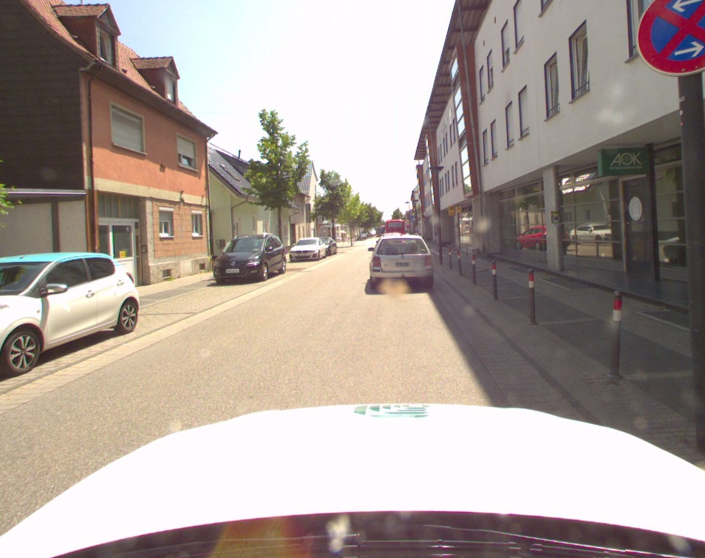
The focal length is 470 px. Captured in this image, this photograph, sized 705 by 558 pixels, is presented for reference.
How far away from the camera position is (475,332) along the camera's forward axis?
22.7 ft

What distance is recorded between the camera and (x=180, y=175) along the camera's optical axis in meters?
20.7

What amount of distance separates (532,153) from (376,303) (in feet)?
23.1

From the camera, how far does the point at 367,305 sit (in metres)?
9.66

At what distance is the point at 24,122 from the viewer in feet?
46.3

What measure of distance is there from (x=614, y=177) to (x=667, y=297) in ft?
16.0

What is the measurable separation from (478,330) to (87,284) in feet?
19.9

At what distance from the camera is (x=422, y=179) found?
60.0m

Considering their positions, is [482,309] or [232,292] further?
[232,292]

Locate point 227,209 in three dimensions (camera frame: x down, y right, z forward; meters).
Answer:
(-4.02, -7.16, 27.23)

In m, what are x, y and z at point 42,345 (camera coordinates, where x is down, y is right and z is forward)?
(0.82, -4.05, 6.58)

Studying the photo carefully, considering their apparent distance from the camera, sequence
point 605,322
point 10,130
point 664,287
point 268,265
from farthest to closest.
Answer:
1. point 268,265
2. point 10,130
3. point 664,287
4. point 605,322

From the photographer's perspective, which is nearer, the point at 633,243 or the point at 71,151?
the point at 633,243

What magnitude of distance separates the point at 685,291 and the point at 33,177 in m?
16.7

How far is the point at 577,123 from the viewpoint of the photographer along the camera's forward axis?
9.73 metres

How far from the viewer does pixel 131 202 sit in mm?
17262

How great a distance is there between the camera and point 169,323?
9.44 m

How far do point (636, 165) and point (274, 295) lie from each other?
9.09 m

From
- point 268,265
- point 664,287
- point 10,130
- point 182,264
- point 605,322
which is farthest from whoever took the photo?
point 182,264

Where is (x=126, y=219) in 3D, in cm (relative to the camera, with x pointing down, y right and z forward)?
(-214, -795, 1702)

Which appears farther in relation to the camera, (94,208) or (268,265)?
(268,265)

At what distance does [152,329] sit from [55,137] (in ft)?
29.1

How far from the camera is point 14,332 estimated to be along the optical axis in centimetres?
620
